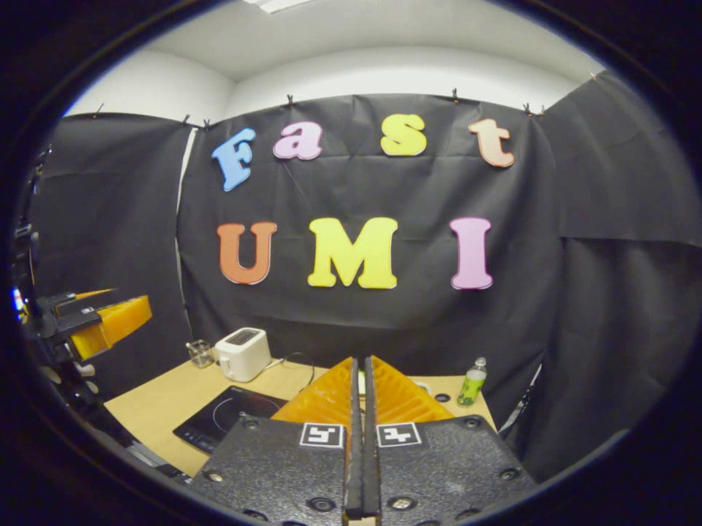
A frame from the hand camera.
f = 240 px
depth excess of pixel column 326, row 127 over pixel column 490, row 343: 15 cm
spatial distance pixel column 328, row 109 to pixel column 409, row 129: 43 cm
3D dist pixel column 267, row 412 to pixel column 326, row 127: 130 cm
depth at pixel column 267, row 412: 49 cm
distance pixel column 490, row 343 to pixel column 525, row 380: 37 cm
